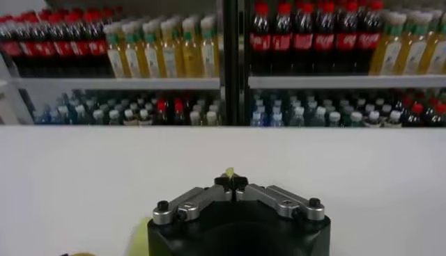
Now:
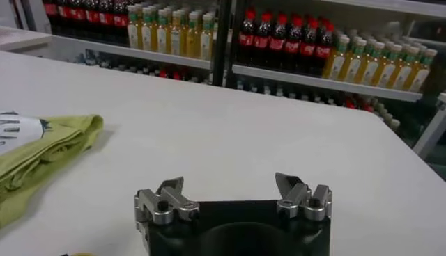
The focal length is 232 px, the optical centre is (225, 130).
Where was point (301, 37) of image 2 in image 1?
[336, 27]
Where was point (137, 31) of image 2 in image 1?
[121, 57]
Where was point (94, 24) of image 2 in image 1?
[67, 58]
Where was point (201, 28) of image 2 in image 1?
[200, 38]
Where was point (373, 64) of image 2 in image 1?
[444, 44]
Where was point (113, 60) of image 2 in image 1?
[100, 95]
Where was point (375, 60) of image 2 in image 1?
[445, 38]
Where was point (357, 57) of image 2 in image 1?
[420, 39]
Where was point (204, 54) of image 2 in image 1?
[209, 71]
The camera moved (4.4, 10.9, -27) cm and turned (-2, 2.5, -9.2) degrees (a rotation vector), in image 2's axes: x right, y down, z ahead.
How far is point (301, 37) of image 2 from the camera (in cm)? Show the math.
Match in image 1: (336, 27)
Lens distortion: small
Corrected for the turn = (336, 27) rotated by (2, -2.5, 9.2) degrees = (341, 38)
Shift in x = 341 - 301 = 40 px
Pixels from centre = 341 - 225 = 116 px
Depth = (focal length * move right - pixels from centre * move ahead) / shift = (232 * 4.4 - 116 * (-27)) / 40 = (1020.8 - (-3132)) / 40 = 4152.8 / 40 = 103.8 cm
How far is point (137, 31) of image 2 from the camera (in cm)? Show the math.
Match in image 1: (121, 57)
Lens distortion: small
Corrected for the turn = (121, 57) rotated by (2, -2.5, 9.2) degrees = (121, 29)
Shift in x = 121 - 137 = -16 px
Pixels from centre = 121 - 225 = -104 px
Depth = (focal length * move right - pixels from centre * move ahead) / shift = (232 * 4.4 - (-104) * (-27)) / (-16) = (1020.8 - 2808) / (-16) = -1787.2 / (-16) = 111.7 cm
